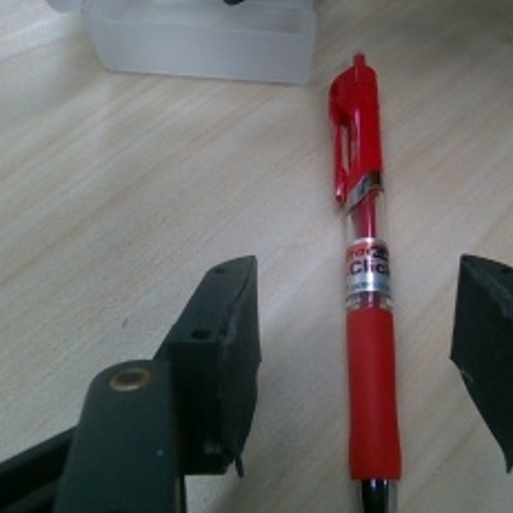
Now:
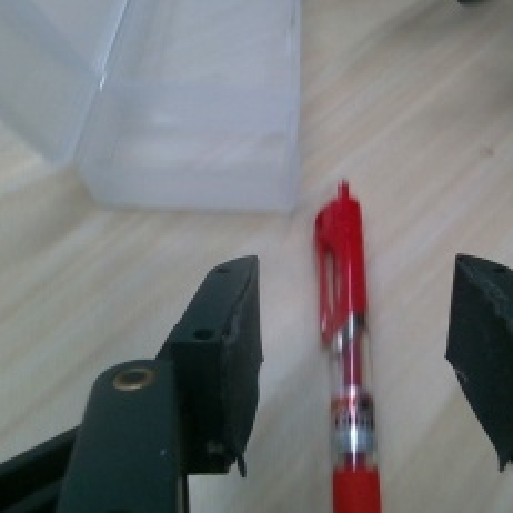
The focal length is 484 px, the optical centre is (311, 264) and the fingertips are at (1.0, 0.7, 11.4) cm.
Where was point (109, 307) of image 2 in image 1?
[118, 165]
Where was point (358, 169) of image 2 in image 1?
[375, 49]
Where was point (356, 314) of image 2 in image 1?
[371, 174]
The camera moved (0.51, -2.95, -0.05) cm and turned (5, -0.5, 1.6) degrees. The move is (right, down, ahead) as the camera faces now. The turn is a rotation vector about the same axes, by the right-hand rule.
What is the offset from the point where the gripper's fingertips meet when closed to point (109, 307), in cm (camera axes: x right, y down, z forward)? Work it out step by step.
Same point in image 1: (118, 165)
Lens distortion: small
Corrected for the turn = (118, 165) rotated by (-5, 0.5, -1.6) degrees = (123, 214)
Parallax in y = 214 - 307 = -93 px
Pixels from centre = 214 - 264 = -50 px
Depth = (focal length * move down - pixels from centre * move ahead) / parallax = (484 * (-2.95) - (-50) * (-0.05)) / (-93) = (-1427.8 - 2.5) / (-93) = -1430.3 / (-93) = 15.4 cm
Right of the camera = (x - centre x) * depth / focal length = (109 - 311) * 15.4 / 484 = -6.4 cm
Down from the camera = (y - centre y) * depth / focal length = (307 - 264) * 15.4 / 484 = 1.4 cm
Offset = (right, down, depth) - fingertips = (-6.4, 1.4, 15.4) - (1.0, 0.7, 11.4) = (-7.4, 0.7, 4.0) cm
Between the fingers? no
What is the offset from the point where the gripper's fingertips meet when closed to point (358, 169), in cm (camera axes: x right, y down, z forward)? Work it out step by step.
Same point in image 1: (375, 49)
Lens distortion: small
Corrected for the turn = (375, 49) rotated by (-5, 0.5, -1.6) degrees = (372, 96)
Parallax in y = 96 - 169 = -73 px
Pixels from centre = 96 - 264 = -168 px
Depth = (focal length * move down - pixels from centre * move ahead) / parallax = (484 * (-2.95) - (-168) * (-0.05)) / (-73) = (-1427.8 - 8.4) / (-73) = -1436.2 / (-73) = 19.7 cm
Right of the camera = (x - centre x) * depth / focal length = (358 - 311) * 19.7 / 484 = 1.9 cm
Down from the camera = (y - centre y) * depth / focal length = (169 - 264) * 19.7 / 484 = -3.9 cm
Offset = (right, down, depth) - fingertips = (1.9, -3.9, 19.7) - (1.0, 0.7, 11.4) = (0.9, -4.6, 8.3) cm
Between the fingers? no
